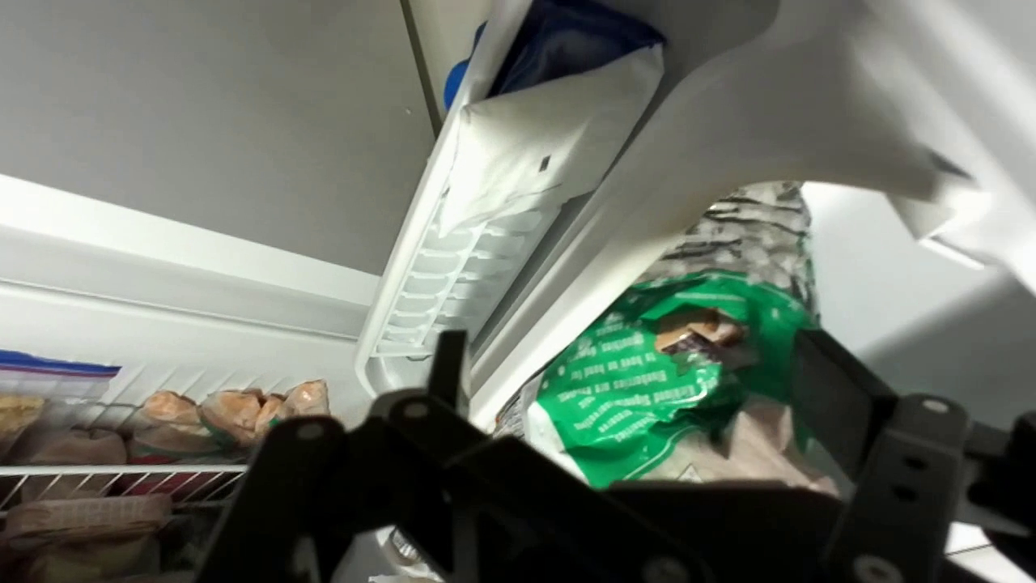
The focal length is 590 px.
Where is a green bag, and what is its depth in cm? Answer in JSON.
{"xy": [645, 383], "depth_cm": 24.9}
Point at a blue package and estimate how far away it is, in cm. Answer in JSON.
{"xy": [577, 35], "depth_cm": 35.8}
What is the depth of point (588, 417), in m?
0.263
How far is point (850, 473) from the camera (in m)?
0.132
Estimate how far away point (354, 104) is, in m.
0.917
